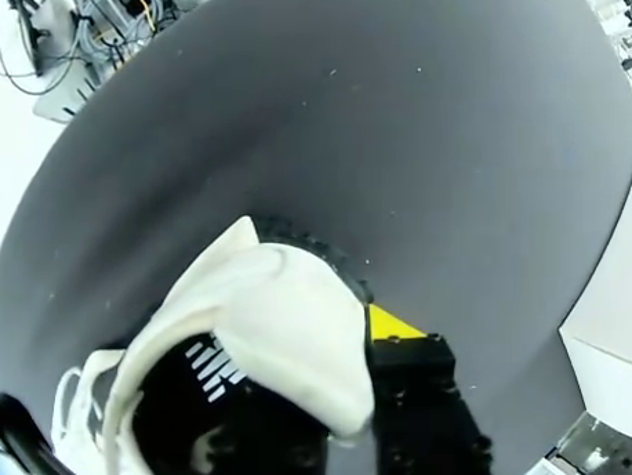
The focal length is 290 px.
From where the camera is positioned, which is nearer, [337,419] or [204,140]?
[337,419]

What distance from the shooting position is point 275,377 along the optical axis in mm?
76

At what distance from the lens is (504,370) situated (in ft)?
0.664

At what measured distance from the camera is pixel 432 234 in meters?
0.174

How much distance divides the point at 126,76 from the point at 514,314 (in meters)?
0.337

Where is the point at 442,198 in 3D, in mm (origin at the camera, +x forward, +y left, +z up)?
(171, -80, 24)

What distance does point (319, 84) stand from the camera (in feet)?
0.503

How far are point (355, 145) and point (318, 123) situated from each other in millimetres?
25

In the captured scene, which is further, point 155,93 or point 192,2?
point 192,2

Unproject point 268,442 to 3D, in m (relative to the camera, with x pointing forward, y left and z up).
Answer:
(0.058, 0.013, -0.051)

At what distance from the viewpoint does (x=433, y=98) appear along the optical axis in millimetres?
162

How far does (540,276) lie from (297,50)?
257mm

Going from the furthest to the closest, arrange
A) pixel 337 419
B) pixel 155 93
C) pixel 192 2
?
pixel 192 2 → pixel 155 93 → pixel 337 419

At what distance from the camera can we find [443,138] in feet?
0.545

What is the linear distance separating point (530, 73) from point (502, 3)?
0.076 m

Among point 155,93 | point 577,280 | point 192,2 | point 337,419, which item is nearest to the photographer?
point 337,419

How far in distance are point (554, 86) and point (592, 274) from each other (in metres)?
0.206

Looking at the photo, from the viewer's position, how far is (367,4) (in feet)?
0.485

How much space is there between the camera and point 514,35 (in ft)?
0.531

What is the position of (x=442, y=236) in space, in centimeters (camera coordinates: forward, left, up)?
(17.5, -8.1, -0.1)

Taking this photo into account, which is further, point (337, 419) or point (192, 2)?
point (192, 2)

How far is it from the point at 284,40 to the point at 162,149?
98mm

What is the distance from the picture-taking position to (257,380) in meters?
0.076
